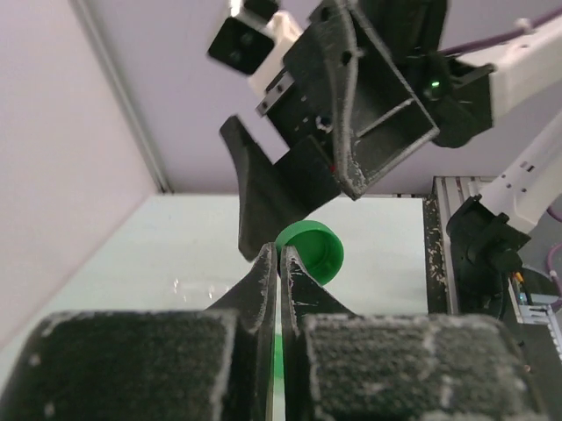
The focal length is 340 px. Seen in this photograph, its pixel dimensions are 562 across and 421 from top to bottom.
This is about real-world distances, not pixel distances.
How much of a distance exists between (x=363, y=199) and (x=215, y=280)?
359mm

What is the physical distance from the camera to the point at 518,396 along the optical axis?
0.030 m

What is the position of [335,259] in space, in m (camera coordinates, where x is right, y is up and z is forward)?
(0.023, -0.021, 0.155)

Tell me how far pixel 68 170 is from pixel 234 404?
82.0 cm

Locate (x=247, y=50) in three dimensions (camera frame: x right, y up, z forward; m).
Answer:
(-0.028, 0.125, 0.262)

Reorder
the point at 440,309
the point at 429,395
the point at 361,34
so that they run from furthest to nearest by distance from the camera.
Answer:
the point at 440,309 > the point at 361,34 > the point at 429,395

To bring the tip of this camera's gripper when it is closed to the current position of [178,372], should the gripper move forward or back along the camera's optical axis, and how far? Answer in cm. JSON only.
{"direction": "back", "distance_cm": 11.8}

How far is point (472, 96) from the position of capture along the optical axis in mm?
293

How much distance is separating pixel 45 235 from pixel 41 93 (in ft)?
0.912

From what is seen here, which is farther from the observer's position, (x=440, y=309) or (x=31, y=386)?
(x=440, y=309)

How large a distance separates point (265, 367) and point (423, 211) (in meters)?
0.706

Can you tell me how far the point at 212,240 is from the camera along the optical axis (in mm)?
736

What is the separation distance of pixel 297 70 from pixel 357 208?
0.525 metres

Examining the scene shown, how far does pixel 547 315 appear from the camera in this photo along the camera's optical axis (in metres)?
0.469

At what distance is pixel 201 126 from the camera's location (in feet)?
2.832

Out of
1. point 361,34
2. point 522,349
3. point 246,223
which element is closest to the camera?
point 361,34

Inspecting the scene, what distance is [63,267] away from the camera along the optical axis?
709mm

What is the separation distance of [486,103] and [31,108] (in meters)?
0.749

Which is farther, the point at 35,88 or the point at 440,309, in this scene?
the point at 35,88

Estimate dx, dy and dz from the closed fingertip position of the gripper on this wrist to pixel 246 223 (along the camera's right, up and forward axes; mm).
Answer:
(-23, 11, 81)

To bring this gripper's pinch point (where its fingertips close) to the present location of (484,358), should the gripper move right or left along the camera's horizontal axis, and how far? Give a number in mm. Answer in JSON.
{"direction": "right", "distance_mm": 21}

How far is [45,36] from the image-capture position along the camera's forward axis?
0.668m

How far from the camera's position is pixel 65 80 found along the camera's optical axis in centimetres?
70.9

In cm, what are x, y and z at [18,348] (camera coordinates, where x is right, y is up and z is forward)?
(-46.3, -23.6, 59.1)

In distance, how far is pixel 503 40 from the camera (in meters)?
0.315

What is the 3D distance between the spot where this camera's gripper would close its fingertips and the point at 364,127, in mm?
85

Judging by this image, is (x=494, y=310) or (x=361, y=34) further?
(x=494, y=310)
